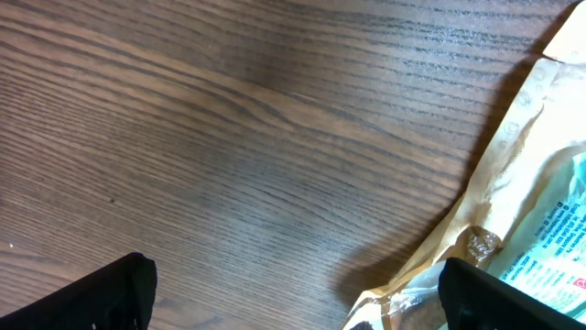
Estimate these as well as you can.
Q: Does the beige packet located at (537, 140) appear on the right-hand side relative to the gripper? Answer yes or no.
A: yes
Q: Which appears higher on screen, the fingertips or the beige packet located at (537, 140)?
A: the beige packet located at (537, 140)
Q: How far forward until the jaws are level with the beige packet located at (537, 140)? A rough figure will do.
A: 5 centimeters
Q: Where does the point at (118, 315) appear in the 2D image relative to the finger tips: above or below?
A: below
